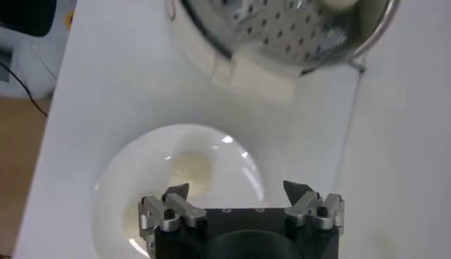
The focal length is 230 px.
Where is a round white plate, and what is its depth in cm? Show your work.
Location: (134, 176)
Endpoints: (92, 219), (246, 151)
Apparent span = √((246 − 92)² + (219 − 151)²) = 168 px
Actual span ≈ 28.9 cm
Depth = focal length × actual span / apparent span = 230 × 28.9 / 168 = 39.6 cm
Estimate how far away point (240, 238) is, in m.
0.132
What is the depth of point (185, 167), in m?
0.433
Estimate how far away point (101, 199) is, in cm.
38.4
